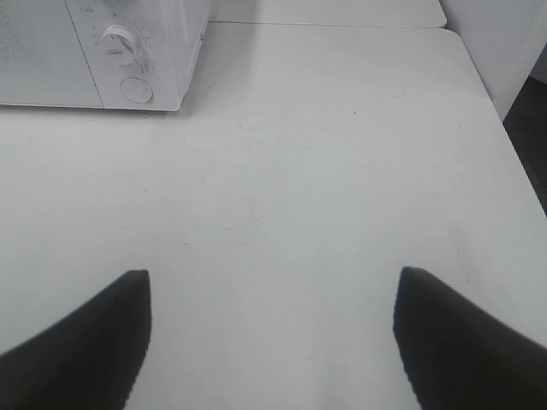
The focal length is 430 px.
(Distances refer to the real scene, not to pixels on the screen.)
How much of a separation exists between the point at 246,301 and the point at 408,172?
236 mm

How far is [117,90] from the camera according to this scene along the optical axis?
50.1 centimetres

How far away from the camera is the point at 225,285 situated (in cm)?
38.6

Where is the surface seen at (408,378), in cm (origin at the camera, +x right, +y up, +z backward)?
(10.5, -14.8, -33.6)

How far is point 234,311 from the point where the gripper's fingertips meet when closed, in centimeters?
26.3

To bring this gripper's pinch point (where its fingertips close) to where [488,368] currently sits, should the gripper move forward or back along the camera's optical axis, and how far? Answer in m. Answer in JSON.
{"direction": "back", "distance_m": 0.044}

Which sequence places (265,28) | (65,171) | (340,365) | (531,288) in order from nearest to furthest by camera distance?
(340,365)
(531,288)
(65,171)
(265,28)

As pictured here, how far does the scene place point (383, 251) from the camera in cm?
41.2

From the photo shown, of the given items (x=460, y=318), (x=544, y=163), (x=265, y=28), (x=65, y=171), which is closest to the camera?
(x=460, y=318)

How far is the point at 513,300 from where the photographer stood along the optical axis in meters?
0.381

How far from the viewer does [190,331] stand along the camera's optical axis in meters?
0.359

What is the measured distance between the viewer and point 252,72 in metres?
0.606

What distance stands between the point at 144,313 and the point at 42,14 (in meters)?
0.433

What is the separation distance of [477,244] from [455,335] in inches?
14.49

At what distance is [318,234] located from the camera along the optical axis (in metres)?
0.424

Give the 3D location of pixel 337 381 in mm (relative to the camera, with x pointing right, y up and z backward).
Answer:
(49, -149, -334)

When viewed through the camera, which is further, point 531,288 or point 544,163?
point 544,163

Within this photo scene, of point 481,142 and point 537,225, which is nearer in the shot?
point 537,225

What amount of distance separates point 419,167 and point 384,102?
0.400 feet

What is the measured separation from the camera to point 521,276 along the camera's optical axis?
39.7 centimetres

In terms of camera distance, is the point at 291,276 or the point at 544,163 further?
the point at 544,163

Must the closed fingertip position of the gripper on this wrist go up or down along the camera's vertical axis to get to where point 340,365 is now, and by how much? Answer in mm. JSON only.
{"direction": "down", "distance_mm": 109}

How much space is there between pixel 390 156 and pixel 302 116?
0.121 meters

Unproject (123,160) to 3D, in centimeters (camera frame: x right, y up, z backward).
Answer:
(-17.1, 3.3, -48.9)

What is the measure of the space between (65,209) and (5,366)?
1.331 feet

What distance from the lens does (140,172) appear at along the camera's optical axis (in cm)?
47.6

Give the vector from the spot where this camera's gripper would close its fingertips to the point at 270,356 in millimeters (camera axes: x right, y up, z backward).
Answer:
(-3, -104, -226)
